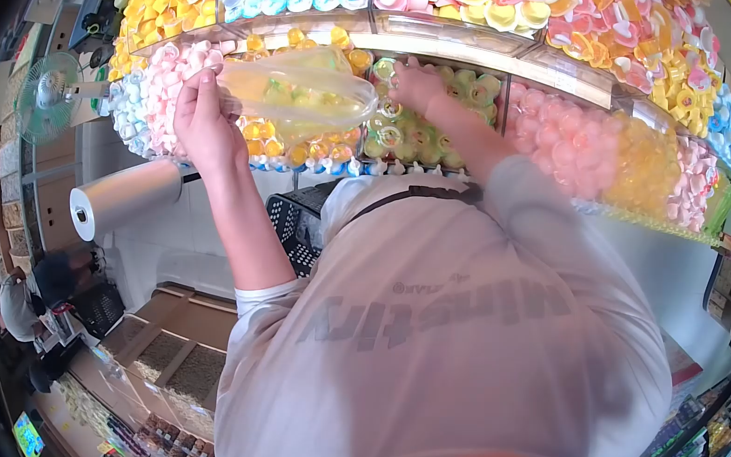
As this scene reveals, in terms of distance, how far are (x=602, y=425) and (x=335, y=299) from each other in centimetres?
25.7

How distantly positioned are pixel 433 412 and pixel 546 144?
0.55 m

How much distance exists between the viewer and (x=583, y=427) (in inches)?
4.72

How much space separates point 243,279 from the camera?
14.27 inches

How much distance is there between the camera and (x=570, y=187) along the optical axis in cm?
51.0

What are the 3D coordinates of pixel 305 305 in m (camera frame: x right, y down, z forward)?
(-0.063, 0.079, 0.284)

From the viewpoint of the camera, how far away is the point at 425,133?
1.886 ft

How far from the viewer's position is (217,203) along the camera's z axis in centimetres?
29.0

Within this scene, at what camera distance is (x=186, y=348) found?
1.21 meters

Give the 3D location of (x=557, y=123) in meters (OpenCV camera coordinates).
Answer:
(0.387, -0.222, 0.463)

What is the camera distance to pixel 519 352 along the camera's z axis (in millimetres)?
172

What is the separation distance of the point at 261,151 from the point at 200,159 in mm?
325

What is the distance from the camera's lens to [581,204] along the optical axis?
496 mm

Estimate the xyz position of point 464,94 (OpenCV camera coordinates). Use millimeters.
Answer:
(205, -290, 539)

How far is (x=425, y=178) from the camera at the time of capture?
446mm

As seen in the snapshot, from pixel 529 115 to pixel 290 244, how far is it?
46.56 inches

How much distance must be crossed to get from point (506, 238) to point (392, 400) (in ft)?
0.80
